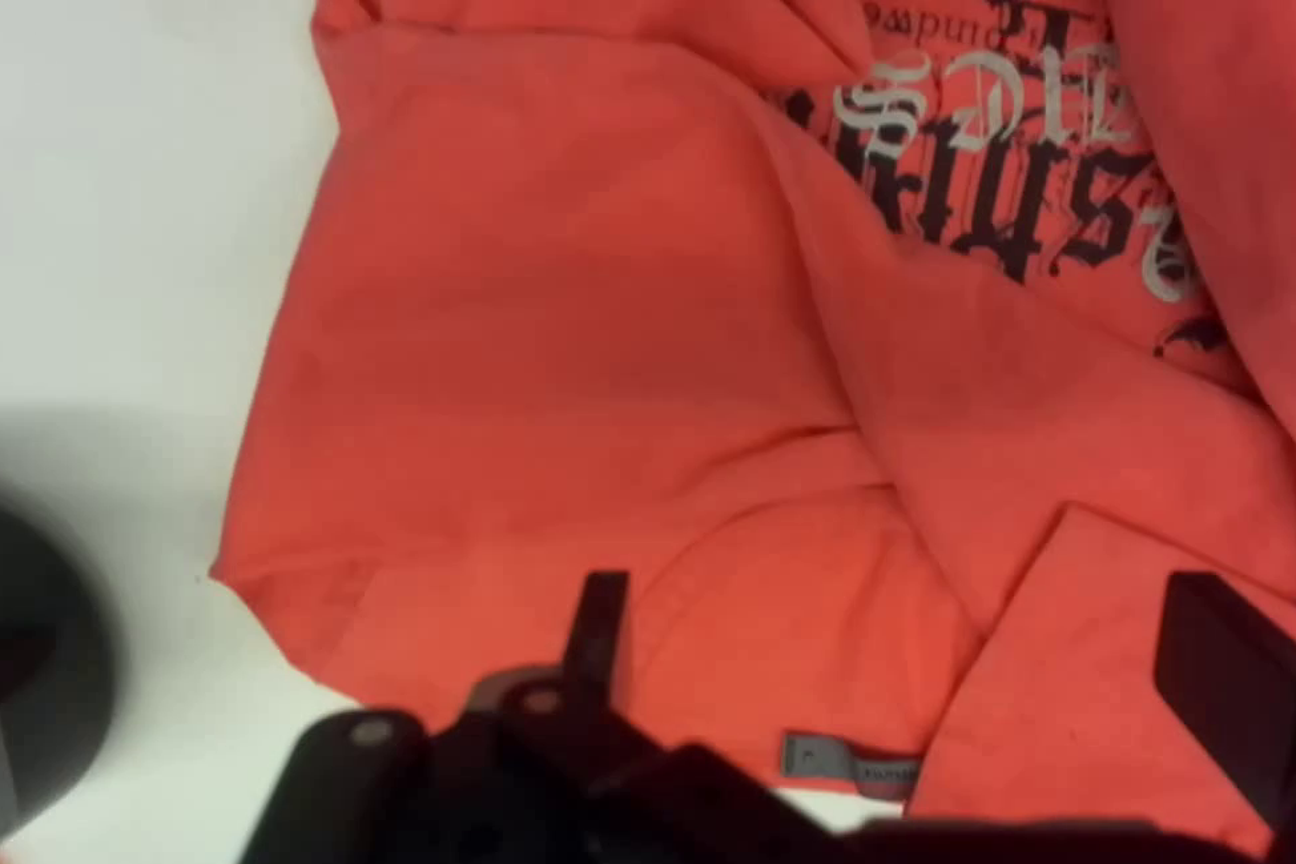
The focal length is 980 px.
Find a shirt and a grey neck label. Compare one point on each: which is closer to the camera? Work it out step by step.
Shirt: at (562, 266), depth: about 25.4 cm
Grey neck label: at (821, 758), depth: about 29.3 cm
Comparison: 25.4 < 29.3
Answer: shirt
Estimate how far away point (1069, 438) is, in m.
0.262
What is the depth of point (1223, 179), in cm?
23.5
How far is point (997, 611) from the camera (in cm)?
27.7
